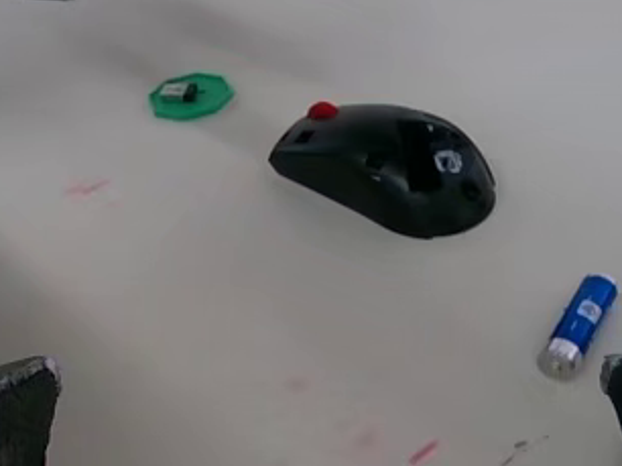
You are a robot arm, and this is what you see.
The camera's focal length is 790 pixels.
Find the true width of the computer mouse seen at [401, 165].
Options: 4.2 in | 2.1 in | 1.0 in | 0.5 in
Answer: 2.1 in
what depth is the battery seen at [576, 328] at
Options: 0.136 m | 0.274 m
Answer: 0.274 m
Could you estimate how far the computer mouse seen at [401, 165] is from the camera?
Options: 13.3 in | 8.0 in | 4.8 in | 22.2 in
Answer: 13.3 in
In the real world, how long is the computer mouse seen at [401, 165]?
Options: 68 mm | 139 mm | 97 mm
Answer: 97 mm
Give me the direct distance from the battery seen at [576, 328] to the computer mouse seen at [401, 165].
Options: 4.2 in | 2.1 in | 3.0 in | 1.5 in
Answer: 4.2 in
